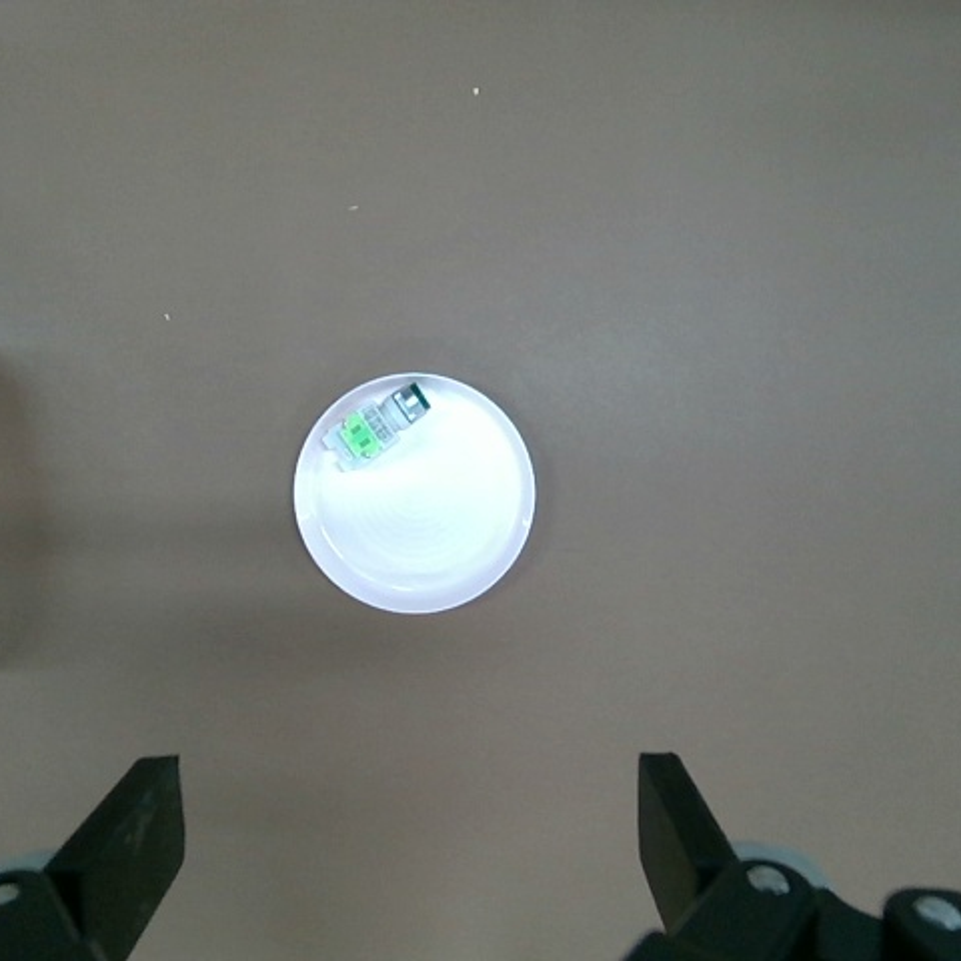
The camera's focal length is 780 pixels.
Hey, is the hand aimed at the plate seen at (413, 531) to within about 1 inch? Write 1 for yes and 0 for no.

0

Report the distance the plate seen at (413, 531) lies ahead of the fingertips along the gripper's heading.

44.8 centimetres

